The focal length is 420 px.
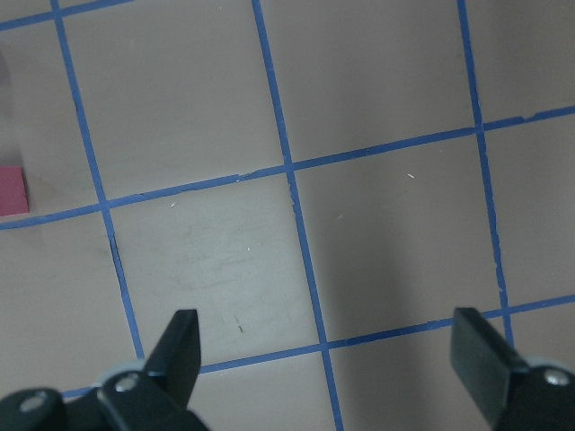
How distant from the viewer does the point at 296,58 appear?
521 millimetres

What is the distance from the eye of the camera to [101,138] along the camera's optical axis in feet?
1.733

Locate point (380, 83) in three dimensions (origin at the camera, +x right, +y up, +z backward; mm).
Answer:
(114, 167, -523)

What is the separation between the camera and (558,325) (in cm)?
53.8

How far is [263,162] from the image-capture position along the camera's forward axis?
1.739 ft

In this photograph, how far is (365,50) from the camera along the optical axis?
0.520 m

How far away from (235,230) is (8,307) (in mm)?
316

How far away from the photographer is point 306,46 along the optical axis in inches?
20.47

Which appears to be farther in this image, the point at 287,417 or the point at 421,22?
the point at 287,417

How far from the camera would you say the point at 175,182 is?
20.95 inches

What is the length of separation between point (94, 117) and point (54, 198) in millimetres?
117

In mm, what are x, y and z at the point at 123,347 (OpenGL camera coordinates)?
(-219, -172, -548)

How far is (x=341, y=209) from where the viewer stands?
0.533m

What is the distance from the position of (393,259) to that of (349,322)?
100 millimetres

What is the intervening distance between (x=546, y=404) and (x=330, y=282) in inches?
17.63

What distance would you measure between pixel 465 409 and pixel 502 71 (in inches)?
17.21

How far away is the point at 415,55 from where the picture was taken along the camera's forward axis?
520mm

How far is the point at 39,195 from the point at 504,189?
1.949ft

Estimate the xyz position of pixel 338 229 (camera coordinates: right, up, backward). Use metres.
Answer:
(0.062, -0.016, -0.535)
